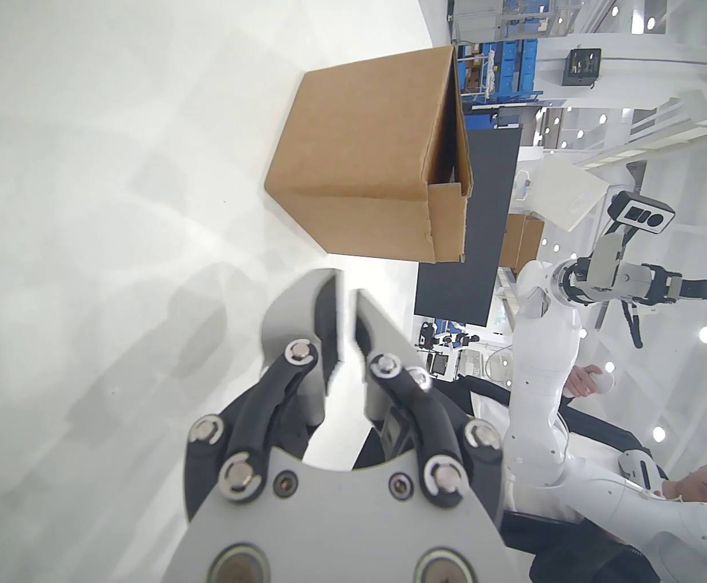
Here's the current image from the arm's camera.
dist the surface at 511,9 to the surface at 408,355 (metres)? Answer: 6.73
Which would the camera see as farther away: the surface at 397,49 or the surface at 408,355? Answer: surface at 397,49
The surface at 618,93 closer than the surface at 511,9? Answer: no
